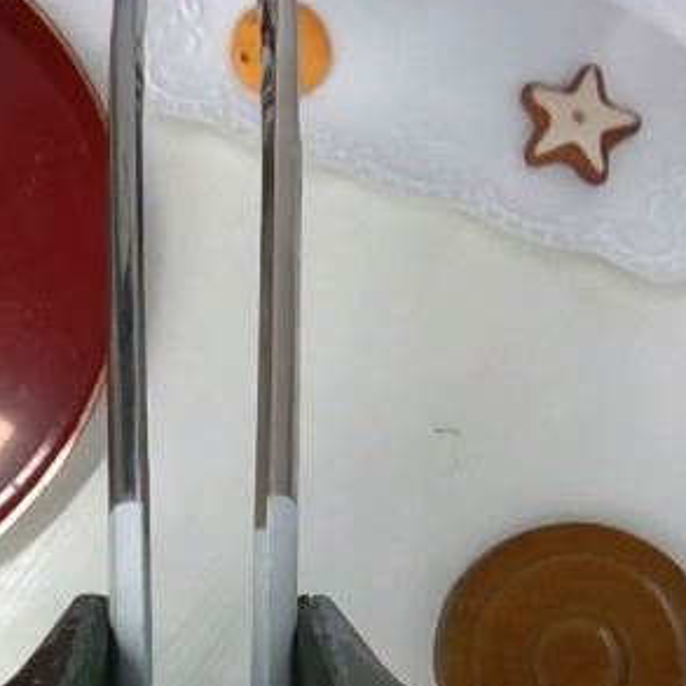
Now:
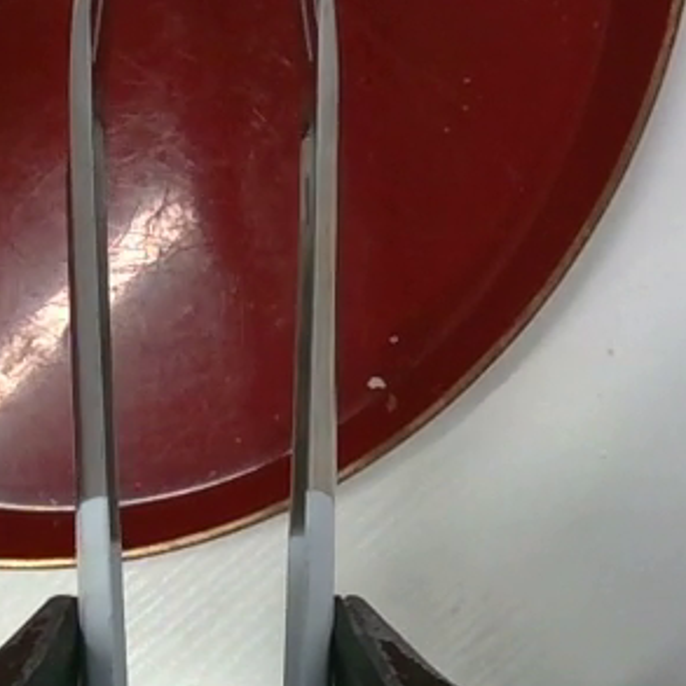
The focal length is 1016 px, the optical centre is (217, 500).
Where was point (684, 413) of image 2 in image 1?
[204, 472]
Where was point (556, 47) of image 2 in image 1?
[86, 281]
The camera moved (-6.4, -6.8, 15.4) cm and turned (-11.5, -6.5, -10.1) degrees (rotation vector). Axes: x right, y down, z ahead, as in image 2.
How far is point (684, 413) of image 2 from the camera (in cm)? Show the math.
Same point in image 1: (204, 472)
Lens distortion: small
Without the rotation = (204, 472) rotated by (11.5, 6.5, 10.1) degrees = (344, 273)
Shift in x = 344 − 684 = -340 px
Pixels from centre = 344 − 217 = 127 px
Depth = (focal length × move right − pixels from centre × move ahead) / shift = (1016 × (-6.4) − 127 × 15.4) / (-340) = (-6502.4 − 1955.8) / (-340) = -8458.2 / (-340) = 24.9 cm
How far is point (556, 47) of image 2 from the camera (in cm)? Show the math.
Same point in image 1: (86, 281)
Lens distortion: small
Without the rotation = (86, 281) rotated by (11.5, 6.5, 10.1) degrees = (258, 47)
Shift in x = 258 − 556 = -298 px
Pixels from centre = 258 − 217 = 41 px
Depth = (focal length × move right − pixels from centre × move ahead) / shift = (1016 × (-6.4) − 41 × 15.4) / (-298) = (-6502.4 − 631.4) / (-298) = -7133.8 / (-298) = 23.9 cm
